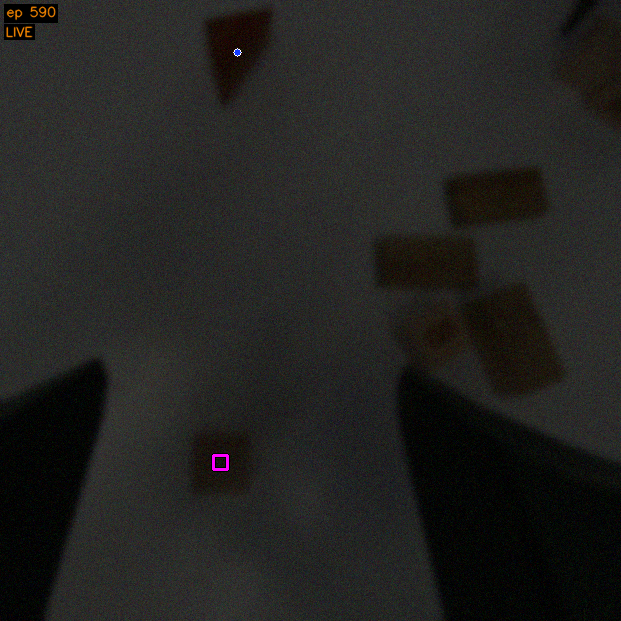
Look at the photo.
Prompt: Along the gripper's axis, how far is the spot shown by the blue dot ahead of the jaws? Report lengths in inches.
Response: around 8.9 inches

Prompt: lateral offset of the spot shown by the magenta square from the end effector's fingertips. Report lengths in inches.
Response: left by 0.8 inches

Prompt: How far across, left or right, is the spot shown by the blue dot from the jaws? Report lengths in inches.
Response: left by 0.6 inches

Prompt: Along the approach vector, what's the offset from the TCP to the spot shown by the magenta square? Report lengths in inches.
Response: around 1.0 inches

